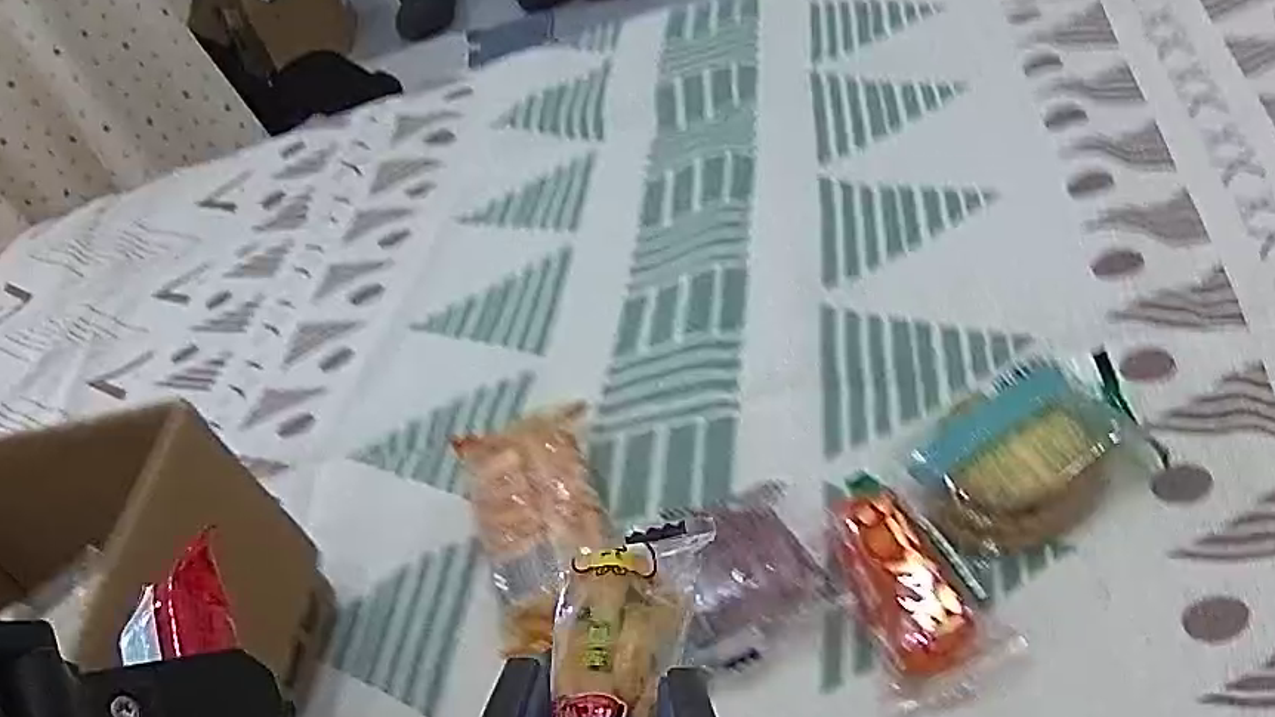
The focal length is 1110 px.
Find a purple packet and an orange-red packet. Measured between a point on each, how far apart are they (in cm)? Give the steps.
Purple packet: pixel (762, 572), depth ≈ 27.7 cm
Orange-red packet: pixel (910, 595), depth ≈ 26.2 cm
Difference across the image ≈ 3.5 cm
Depth difference = 27.7 - 26.2 = 1.5 cm
Total distance = sqrt(difference across the image^2 + depth difference^2) = sqrt(3.5^2 + 1.5^2) = 3.8 cm
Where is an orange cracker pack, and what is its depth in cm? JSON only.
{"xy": [533, 484], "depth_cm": 33.5}
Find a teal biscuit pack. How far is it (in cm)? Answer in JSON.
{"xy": [1013, 461], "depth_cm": 27.9}
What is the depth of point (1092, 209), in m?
0.357
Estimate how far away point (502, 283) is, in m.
0.473
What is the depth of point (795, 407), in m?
0.348
